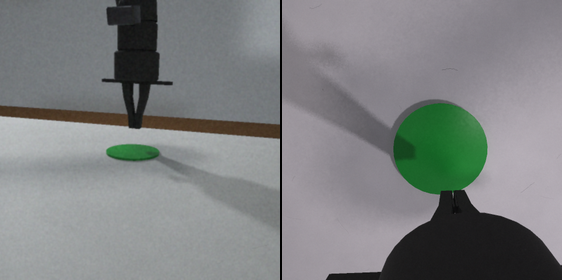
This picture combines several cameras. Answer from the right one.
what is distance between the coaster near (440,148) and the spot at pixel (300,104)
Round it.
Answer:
Around 14 centimeters, point to point.
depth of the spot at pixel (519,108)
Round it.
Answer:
Estimated at 19 centimeters.
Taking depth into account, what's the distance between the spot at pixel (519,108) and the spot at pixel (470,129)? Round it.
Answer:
I get 5 centimeters.
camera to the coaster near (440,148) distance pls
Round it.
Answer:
Approximately 20 centimeters.
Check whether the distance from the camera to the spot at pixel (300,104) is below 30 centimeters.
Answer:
yes
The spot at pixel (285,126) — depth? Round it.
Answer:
That's 21 centimeters.
